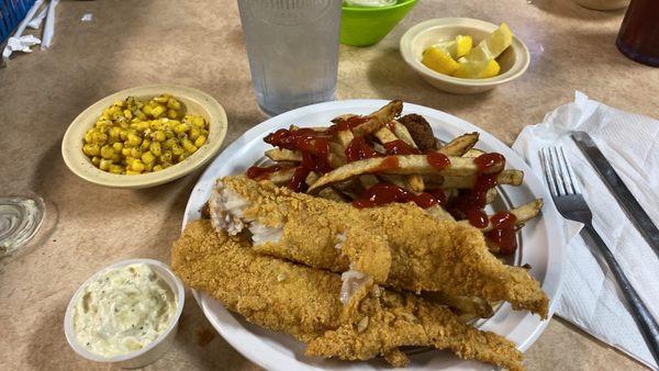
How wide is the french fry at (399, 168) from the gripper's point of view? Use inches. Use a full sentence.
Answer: The real width of the french fry at (399, 168) is roughly 0.5 inches.
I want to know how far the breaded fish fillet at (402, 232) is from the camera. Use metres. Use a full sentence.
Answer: From the lens, the breaded fish fillet at (402, 232) is about 0.383 metres away.
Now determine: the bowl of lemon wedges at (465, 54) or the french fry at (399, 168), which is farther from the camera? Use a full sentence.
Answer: Of the two, the bowl of lemon wedges at (465, 54) and the french fry at (399, 168), the farther is the bowl of lemon wedges.
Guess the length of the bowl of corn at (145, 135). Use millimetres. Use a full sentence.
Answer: The span of the bowl of corn at (145, 135) along its longest direction is 128 millimetres.
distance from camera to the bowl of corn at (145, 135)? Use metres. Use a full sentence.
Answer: Looking through the camera, the bowl of corn at (145, 135) is about 0.501 metres away.
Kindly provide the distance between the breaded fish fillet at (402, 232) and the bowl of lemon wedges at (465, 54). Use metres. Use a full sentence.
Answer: distance from the breaded fish fillet at (402, 232) to the bowl of lemon wedges at (465, 54) is roughly 0.279 metres
